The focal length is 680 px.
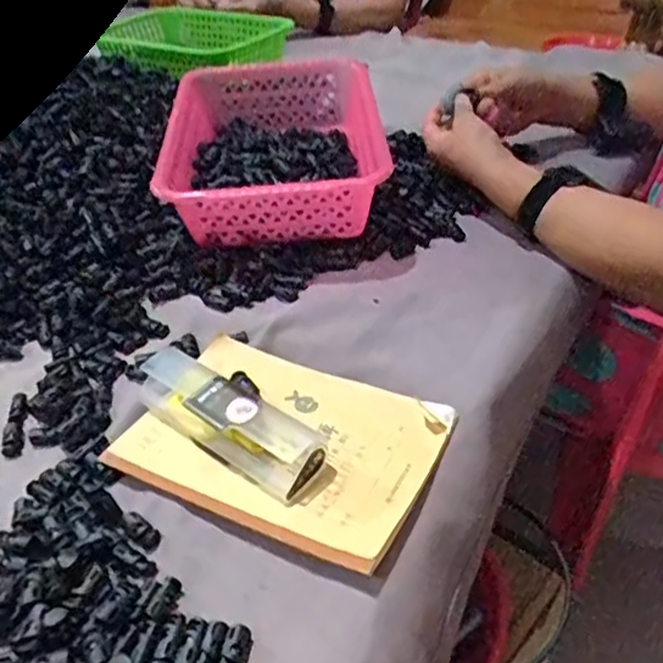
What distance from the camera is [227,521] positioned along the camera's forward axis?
1.404 ft

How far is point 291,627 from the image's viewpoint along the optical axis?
0.38 metres

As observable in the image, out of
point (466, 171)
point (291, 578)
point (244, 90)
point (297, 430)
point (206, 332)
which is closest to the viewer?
point (291, 578)

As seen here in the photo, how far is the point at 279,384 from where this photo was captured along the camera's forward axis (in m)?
0.52

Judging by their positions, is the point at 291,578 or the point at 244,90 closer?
the point at 291,578

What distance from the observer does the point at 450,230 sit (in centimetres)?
67.6

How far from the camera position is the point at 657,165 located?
773 millimetres

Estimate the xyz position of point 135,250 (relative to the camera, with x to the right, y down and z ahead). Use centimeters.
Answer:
(-18.1, -7.5, 62.7)

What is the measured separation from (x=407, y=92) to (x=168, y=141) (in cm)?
55.9

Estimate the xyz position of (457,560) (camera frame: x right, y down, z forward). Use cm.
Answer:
(8.4, 15.3, 45.3)

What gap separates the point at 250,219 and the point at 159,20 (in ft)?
2.53

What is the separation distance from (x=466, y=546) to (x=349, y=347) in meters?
0.17

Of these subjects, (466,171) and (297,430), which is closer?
(297,430)

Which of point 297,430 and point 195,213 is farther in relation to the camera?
point 195,213

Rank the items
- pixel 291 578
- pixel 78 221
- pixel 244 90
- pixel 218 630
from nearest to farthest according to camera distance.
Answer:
1. pixel 218 630
2. pixel 291 578
3. pixel 78 221
4. pixel 244 90

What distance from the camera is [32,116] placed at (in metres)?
0.70

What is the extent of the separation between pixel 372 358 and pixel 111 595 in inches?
9.97

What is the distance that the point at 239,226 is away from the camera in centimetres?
62.2

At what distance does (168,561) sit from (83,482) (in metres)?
0.09

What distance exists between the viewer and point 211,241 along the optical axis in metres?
0.64

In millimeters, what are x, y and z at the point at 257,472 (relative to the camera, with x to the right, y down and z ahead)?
(-49, 93, 446)

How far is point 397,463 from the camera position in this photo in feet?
1.49

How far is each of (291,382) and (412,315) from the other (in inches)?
4.74
